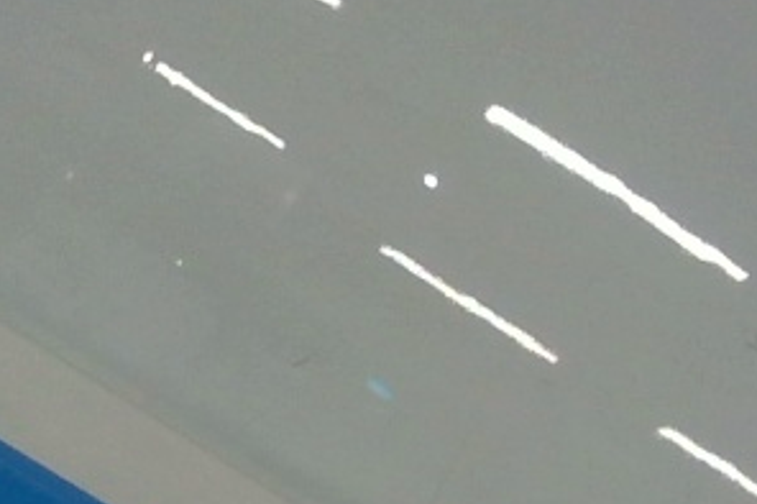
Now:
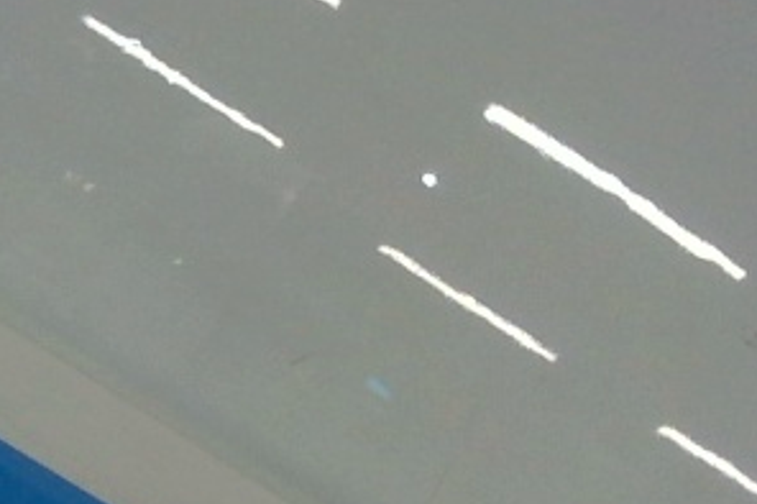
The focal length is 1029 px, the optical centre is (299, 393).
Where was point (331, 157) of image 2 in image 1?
[332, 158]
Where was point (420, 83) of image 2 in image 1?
[422, 84]
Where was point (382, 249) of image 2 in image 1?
[383, 251]
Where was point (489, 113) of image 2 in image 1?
[491, 115]
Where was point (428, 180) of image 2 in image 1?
[429, 181]
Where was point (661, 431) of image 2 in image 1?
[662, 432]
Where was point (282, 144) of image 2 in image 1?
[284, 145]
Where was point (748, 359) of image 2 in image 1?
[749, 361]
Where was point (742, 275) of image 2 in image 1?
[745, 276]
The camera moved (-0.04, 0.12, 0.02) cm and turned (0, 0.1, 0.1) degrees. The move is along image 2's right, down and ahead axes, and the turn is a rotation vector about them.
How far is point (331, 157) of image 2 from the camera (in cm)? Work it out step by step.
Match in image 1: (332, 158)
Lens distortion: small
With the camera's turn undone = (332, 158) rotated by (0, -0.1, -0.1) degrees = (330, 158)
Parallax in x = 330 - 331 = -1 px, too small to triangulate
Estimated depth ≈ 61.2 cm
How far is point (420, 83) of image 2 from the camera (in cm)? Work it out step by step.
Match in image 1: (422, 84)
Lens distortion: small
With the camera's turn undone = (422, 84) rotated by (0, -0.1, -0.1) degrees = (420, 84)
Parallax in y = 84 - 83 = 1 px, too small to triangulate
Estimated depth ≈ 60.1 cm
